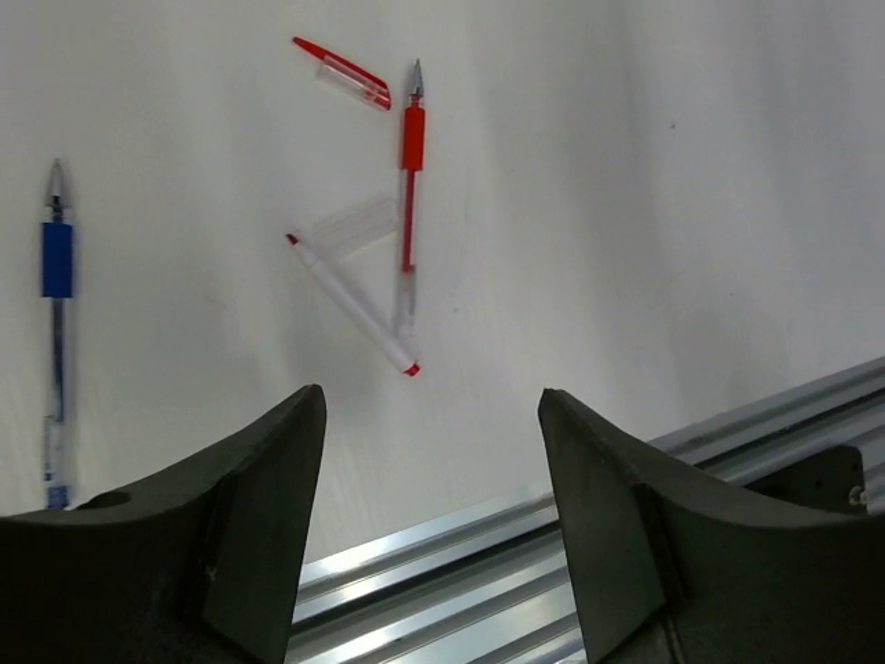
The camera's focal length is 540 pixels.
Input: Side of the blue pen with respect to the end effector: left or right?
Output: Left.
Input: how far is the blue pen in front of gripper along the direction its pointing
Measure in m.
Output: Approx. 0.085 m.
